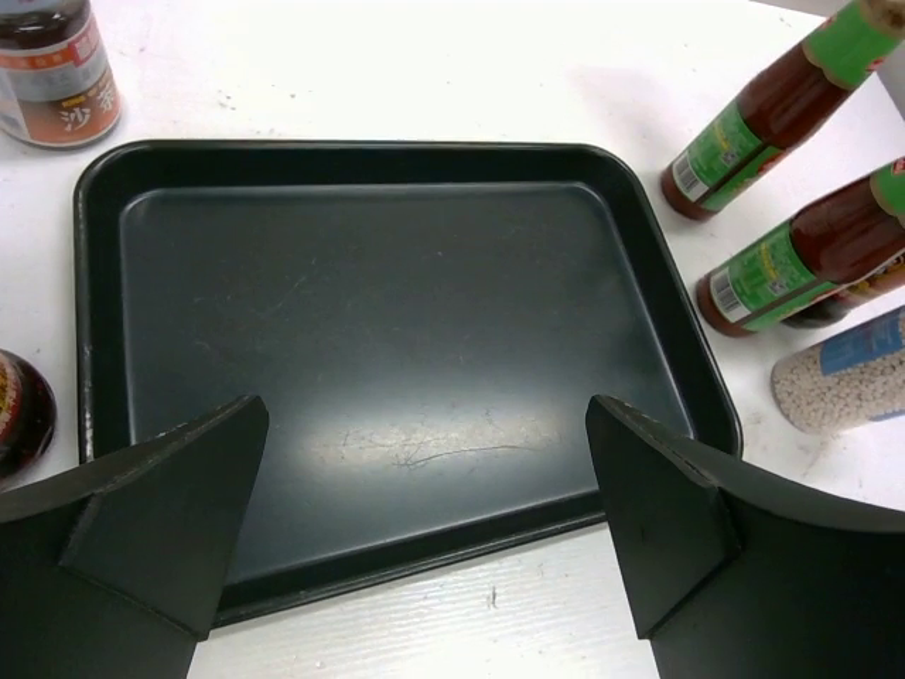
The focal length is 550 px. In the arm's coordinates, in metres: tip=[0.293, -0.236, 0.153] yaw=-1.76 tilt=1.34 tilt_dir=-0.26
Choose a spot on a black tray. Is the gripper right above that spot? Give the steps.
Black tray: pixel (426, 304)
Spot straight below the gripper: (344, 498)
Offset right in the picture ≈ 0.038 m
Offset up in the picture ≈ 0.113 m
Picture right, in the arm's axes = (cos(yaw), sin(yaw)) = (cos(-1.76), sin(-1.76)) = (-0.188, -0.982)
Picture up, in the arm's axes = (-sin(yaw), cos(yaw)) = (0.982, -0.188)
Move = offset right × picture right + offset up × picture up = 0.038 × (-0.188, -0.982) + 0.113 × (0.982, -0.188) = (0.104, -0.059) m
Goal = tip + move = (0.293, -0.236) + (0.104, -0.059) = (0.397, -0.295) m
Length of the move = √(0.104² + (-0.059)²) = 0.120 m
Lined up (within 0.02 m)? 0.120 ≥ 0.02, so no
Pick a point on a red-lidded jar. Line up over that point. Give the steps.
Red-lidded jar: pixel (58, 88)
Spot straight below the gripper: (344, 498)
Offset right in the picture ≈ -0.159 m
Offset up in the picture ≈ 0.175 m
Picture right, in the arm's axes = (cos(yaw), sin(yaw)) = (cos(-1.76), sin(-1.76)) = (-0.188, -0.982)
Picture up, in the arm's axes = (-sin(yaw), cos(yaw)) = (0.982, -0.188)
Move = offset right × picture right + offset up × picture up = -0.159 × (-0.188, -0.982) + 0.175 × (0.982, -0.188) = (0.202, 0.123) m
Goal = tip + move = (0.293, -0.236) + (0.202, 0.123) = (0.495, -0.113) m
Length of the move = √(0.202² + 0.123²) = 0.237 m
Already lined up (within 0.02 m)? 0.237 ≥ 0.02, so no
